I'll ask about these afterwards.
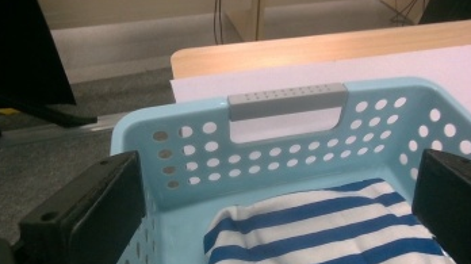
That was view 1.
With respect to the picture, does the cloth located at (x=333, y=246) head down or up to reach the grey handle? up
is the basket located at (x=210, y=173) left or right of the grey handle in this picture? left
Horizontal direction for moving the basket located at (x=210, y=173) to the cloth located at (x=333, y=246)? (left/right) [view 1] right
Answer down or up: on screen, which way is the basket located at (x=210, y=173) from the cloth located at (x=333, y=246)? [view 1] up
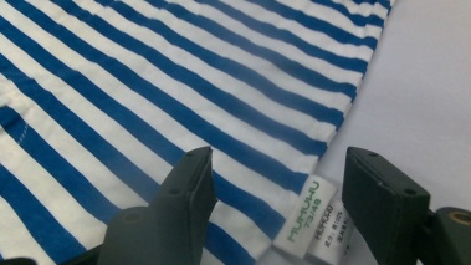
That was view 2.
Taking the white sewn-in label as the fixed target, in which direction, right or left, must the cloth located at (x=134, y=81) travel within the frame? right
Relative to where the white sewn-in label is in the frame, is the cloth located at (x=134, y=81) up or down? up
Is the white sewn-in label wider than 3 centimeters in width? no
